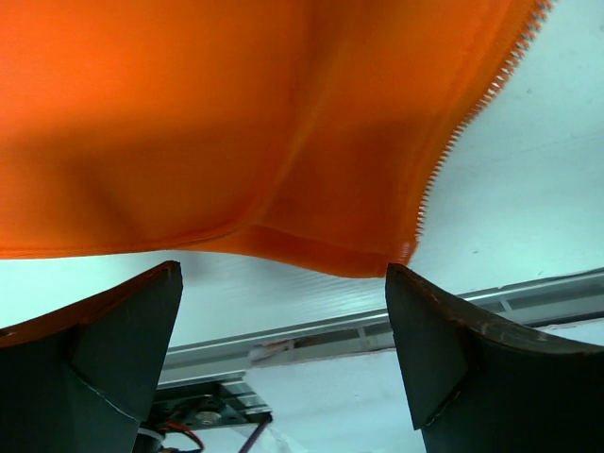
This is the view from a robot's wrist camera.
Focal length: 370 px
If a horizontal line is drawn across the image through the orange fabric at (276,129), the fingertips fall below it.
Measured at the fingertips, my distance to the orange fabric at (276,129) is 5.6 cm.
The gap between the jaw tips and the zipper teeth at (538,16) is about 11.7 cm.
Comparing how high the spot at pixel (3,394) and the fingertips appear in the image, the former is lower.
